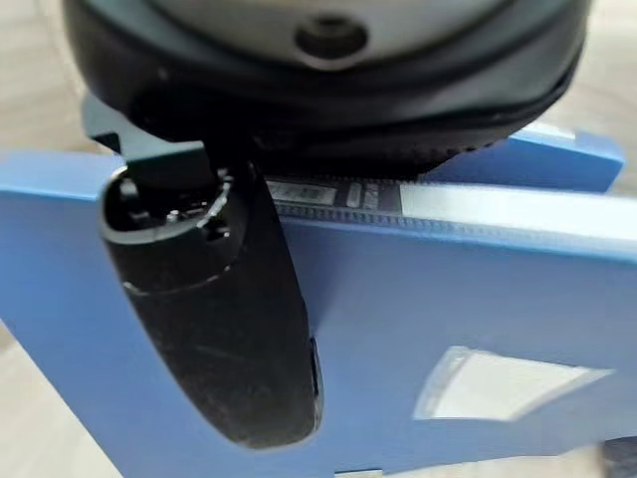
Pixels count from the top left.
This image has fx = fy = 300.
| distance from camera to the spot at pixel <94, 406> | 5.8 inches |
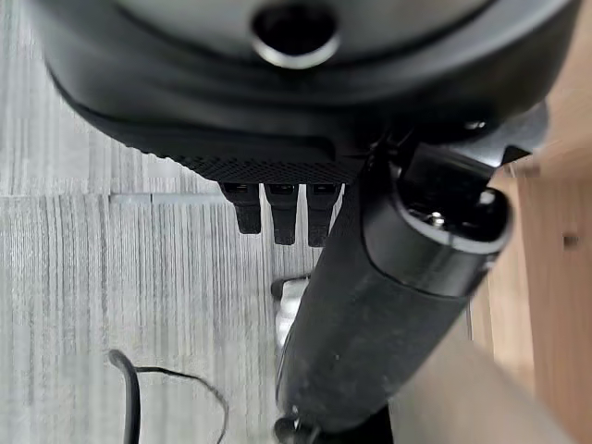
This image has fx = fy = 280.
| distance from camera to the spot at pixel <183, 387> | 23.4 inches |
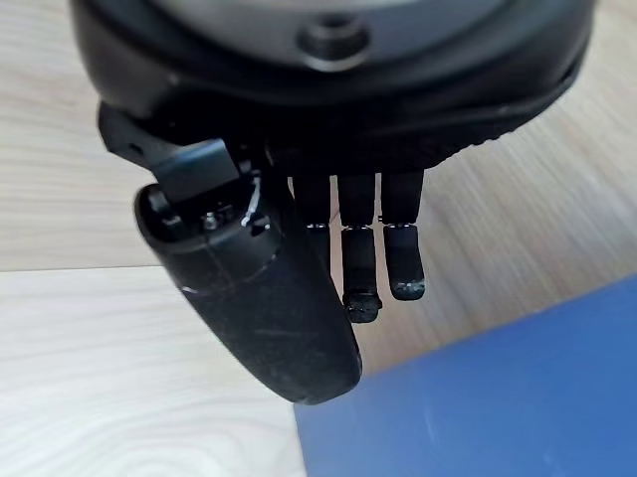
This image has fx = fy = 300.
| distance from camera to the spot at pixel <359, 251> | 5.8 inches |
